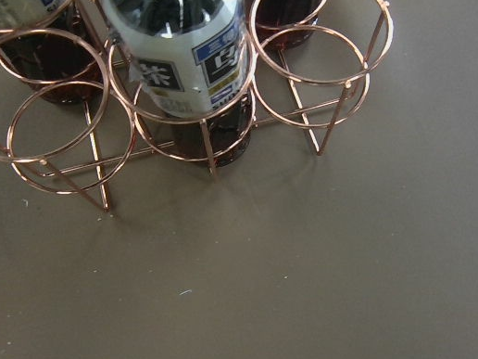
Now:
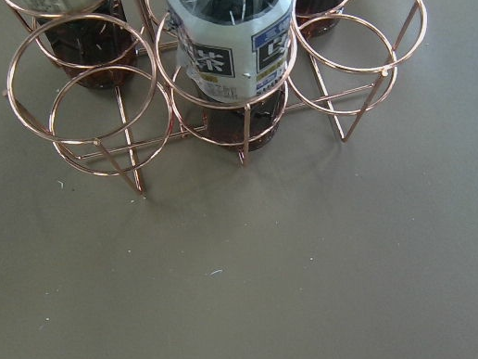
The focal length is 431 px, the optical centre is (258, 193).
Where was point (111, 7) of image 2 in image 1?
[69, 22]
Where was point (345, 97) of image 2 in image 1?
[321, 110]
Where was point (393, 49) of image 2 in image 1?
[365, 60]
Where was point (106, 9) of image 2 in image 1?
[62, 23]
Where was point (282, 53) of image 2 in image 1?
[233, 65]
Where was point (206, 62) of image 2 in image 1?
[151, 76]
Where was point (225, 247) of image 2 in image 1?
[194, 266]
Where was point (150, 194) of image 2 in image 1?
[117, 211]
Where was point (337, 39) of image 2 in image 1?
[313, 50]
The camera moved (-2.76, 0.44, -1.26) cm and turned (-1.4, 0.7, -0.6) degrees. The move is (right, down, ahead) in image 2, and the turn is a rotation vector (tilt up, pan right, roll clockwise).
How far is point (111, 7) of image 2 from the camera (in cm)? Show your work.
Same point in image 1: (69, 22)
Lens distortion: small
With the camera's turn undone = (69, 22) rotated by (1.4, -0.7, 0.6) degrees = (63, 7)
Shift in x = 63 - 111 = -48 px
Pixels from centre = 63 - 258 = -195 px
Depth = (focal length * move right - pixels from centre * move ahead) / shift = (431 * (-2.76) - (-195) * (-1.26)) / (-48) = (-1189.56 - 245.7) / (-48) = -1435.26 / (-48) = 29.9 cm
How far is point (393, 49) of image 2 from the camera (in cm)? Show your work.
Same point in image 1: (365, 60)
Lens distortion: small
With the camera's turn undone = (365, 60) rotated by (1.4, -0.7, 0.6) degrees = (362, 50)
Shift in x = 362 - 393 = -31 px
Pixels from centre = 362 - 258 = 104 px
Depth = (focal length * move right - pixels from centre * move ahead) / shift = (431 * (-2.76) - 104 * (-1.26)) / (-31) = (-1189.56 - (-131.04)) / (-31) = -1058.52 / (-31) = 34.1 cm
